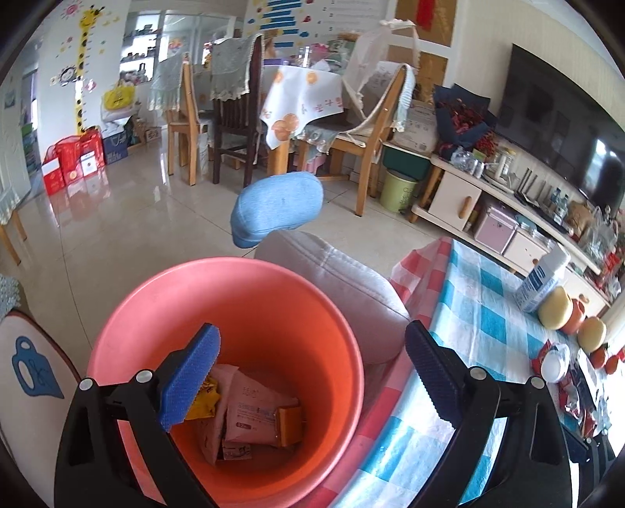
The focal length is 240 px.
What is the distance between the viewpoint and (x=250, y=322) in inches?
9.87

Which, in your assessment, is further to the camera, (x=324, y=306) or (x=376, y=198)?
(x=376, y=198)

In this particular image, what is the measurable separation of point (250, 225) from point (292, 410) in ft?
1.022

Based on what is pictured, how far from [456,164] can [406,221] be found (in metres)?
0.499

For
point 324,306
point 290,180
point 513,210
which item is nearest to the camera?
point 324,306

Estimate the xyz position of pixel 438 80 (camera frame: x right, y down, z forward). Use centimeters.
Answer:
(80.6, -115.5, 108.2)

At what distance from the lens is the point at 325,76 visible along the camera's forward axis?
950mm

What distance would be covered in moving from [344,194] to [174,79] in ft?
4.519

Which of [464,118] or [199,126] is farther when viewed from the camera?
[199,126]

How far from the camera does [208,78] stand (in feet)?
3.430

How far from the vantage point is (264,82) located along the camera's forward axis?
899mm

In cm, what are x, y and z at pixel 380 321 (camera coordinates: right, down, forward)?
(8.0, 7.6, 27.7)

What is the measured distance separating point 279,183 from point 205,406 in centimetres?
41.9

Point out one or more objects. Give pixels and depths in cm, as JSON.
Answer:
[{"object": "orange packet", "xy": [291, 426], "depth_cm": 26.5}, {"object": "blue headrest", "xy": [277, 207], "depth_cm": 47.2}, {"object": "pink bin", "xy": [313, 313], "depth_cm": 21.0}]

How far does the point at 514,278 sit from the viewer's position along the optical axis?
14.75 inches

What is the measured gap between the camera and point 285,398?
296 millimetres

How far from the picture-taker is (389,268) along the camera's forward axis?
108.2cm

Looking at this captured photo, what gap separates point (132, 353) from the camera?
6.36 inches
